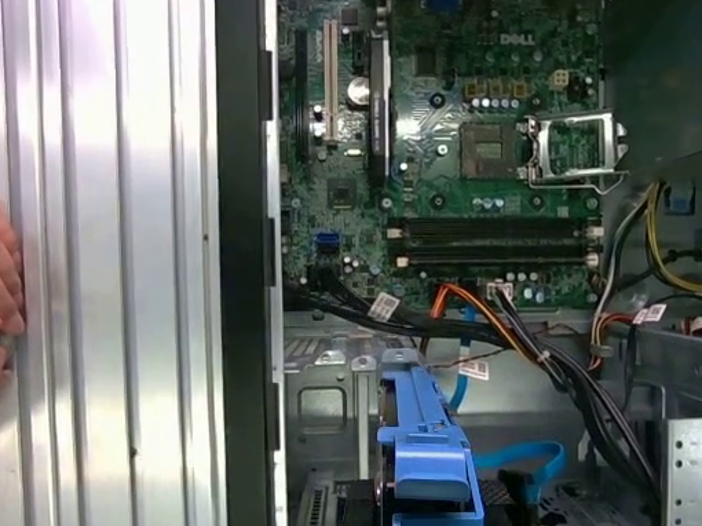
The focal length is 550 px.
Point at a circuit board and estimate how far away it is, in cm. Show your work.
Pixel: (493, 62)
Edges: (438, 280), (440, 13)
Apparent span = sqrt((440 - 438)^2 + (280 - 13)^2) = 267 px
True span: about 20.0 cm
Depth = focal length * true span / apparent span = 550 * 20.0 / 267 = 41.2 cm
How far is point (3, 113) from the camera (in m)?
0.403
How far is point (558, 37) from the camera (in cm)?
41.1
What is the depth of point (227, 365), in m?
0.246
